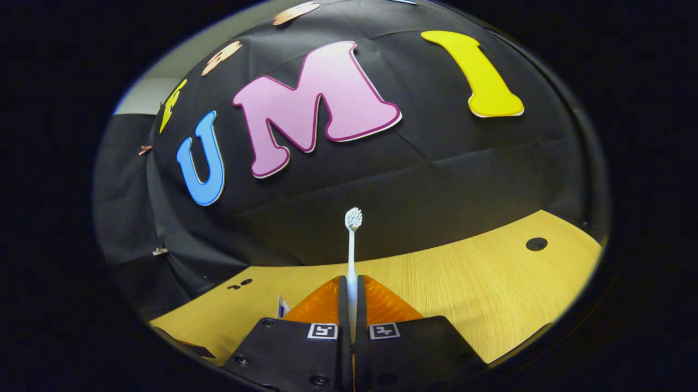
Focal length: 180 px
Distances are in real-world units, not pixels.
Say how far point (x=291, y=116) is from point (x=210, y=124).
29.5 cm
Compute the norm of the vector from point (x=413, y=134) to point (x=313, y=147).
19.4 cm
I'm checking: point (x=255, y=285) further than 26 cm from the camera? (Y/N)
Y
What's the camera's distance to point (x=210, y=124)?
34.4 cm
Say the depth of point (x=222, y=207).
45.2 cm
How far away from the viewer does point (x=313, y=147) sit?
33.0 cm
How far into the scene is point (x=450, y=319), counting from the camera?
15.8 cm
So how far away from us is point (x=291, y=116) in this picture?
31.3 cm
